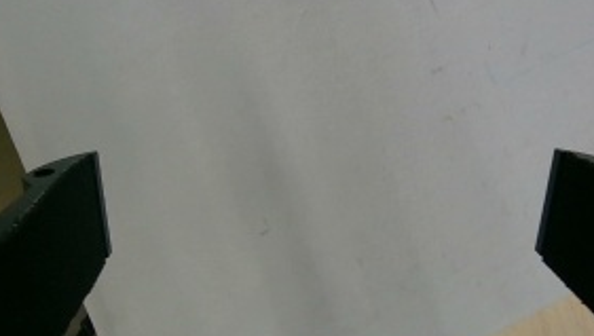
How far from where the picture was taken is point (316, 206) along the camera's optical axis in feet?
0.824

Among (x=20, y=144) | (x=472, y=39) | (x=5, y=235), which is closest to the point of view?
(x=5, y=235)

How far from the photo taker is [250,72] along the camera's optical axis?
246mm

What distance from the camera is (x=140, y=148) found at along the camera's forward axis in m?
0.239

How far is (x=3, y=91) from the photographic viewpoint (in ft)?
0.753

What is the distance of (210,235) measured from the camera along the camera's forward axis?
0.244m

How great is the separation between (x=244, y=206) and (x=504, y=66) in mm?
166

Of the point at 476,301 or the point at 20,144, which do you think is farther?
the point at 476,301

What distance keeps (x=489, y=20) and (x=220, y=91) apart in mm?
158

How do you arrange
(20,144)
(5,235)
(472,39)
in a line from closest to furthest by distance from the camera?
(5,235), (20,144), (472,39)

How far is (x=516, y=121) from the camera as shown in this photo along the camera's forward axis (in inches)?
10.43

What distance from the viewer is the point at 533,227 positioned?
0.267 metres

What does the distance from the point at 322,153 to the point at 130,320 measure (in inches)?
5.27

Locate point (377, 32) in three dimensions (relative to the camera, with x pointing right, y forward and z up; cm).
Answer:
(4.4, 25.4, 7.6)

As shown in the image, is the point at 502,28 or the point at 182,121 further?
the point at 502,28

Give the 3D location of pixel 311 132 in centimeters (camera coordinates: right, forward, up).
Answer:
(0.8, 25.0, 2.0)

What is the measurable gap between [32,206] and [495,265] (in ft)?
0.822

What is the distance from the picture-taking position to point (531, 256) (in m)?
0.268

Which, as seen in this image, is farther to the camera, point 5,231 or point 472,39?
point 472,39

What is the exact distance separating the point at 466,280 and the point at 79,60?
242 millimetres

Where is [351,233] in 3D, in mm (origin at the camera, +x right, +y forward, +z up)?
(29, 254, -35)

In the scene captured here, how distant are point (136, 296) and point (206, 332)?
0.041 metres

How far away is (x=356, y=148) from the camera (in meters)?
0.254
